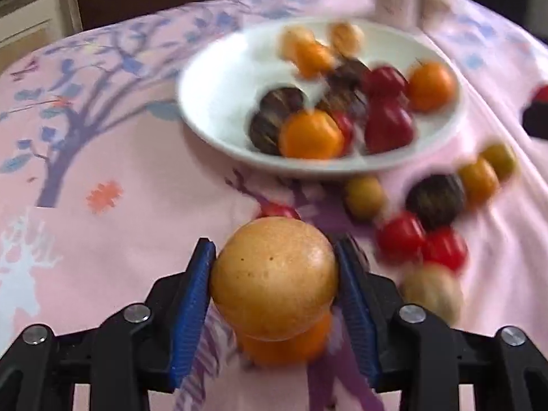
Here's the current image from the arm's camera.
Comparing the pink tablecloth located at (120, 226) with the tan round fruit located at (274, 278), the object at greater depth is the pink tablecloth.
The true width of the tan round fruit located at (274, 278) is 4.3cm.
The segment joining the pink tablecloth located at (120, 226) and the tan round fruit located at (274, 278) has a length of 17.1cm.
